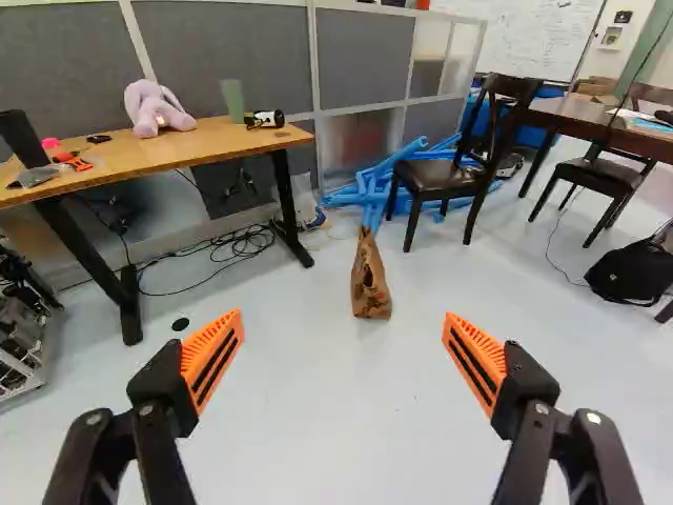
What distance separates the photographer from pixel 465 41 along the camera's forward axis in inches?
81.95

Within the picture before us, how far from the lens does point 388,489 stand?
0.741 metres

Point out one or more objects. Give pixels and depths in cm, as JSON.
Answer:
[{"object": "dark table", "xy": [573, 115], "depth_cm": 111.4}, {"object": "wood-topped table", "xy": [229, 140], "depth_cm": 100.2}, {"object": "brown paper bag", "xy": [370, 291], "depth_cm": 106.4}, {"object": "lilac plush toy", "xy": [159, 112], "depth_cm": 102.6}, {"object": "floor", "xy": [327, 411], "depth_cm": 90.5}, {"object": "dark chair", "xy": [436, 177], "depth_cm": 143.2}]

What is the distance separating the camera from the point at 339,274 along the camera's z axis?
1449mm

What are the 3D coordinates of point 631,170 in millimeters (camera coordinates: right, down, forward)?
(1797, -580, 1524)

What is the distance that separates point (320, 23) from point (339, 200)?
1010 mm

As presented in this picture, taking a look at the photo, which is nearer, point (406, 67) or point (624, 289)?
point (624, 289)

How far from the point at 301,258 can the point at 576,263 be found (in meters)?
1.697

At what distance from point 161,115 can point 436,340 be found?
1.525m

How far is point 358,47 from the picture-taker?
63.04 inches

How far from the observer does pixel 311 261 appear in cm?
148.4

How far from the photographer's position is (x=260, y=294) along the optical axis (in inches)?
52.25

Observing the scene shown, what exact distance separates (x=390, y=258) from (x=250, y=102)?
1.204 m

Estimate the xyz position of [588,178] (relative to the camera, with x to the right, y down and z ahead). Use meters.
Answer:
(1.516, -0.530, 1.545)

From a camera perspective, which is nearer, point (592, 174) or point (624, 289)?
point (624, 289)

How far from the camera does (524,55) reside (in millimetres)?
3437

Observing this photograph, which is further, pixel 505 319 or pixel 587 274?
pixel 587 274

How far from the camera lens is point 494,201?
7.023 ft
